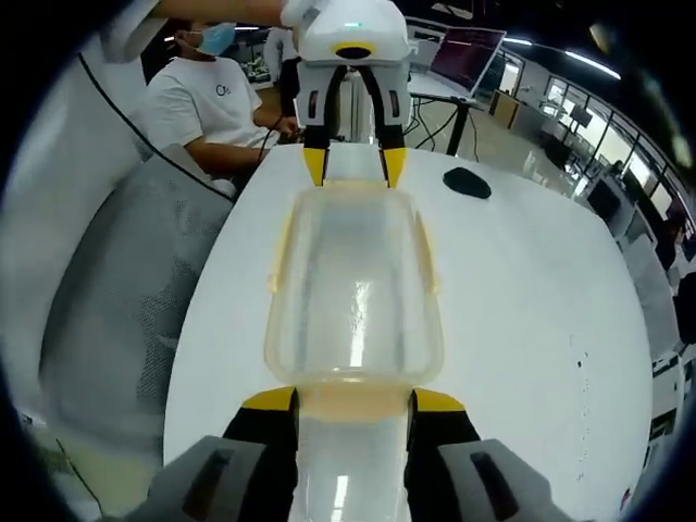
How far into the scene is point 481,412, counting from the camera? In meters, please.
0.192m
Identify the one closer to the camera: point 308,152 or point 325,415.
Point 325,415
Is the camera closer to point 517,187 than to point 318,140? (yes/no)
No
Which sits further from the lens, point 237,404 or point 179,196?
Point 179,196
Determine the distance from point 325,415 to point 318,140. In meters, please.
0.212m
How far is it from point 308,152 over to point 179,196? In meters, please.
0.232m
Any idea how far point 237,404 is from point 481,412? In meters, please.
0.268m
